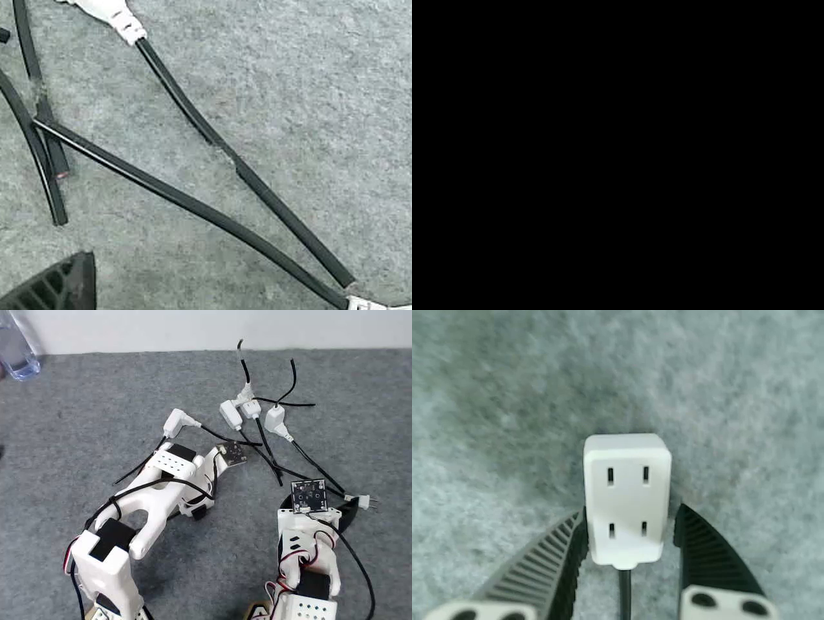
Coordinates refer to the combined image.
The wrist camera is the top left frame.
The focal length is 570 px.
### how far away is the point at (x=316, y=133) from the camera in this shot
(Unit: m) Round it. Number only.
0.26

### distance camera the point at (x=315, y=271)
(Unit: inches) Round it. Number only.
9

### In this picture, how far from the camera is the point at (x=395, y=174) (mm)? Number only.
258

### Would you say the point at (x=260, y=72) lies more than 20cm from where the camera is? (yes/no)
Yes

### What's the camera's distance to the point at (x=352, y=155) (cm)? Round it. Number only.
26

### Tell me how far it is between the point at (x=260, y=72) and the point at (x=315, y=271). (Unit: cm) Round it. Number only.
10

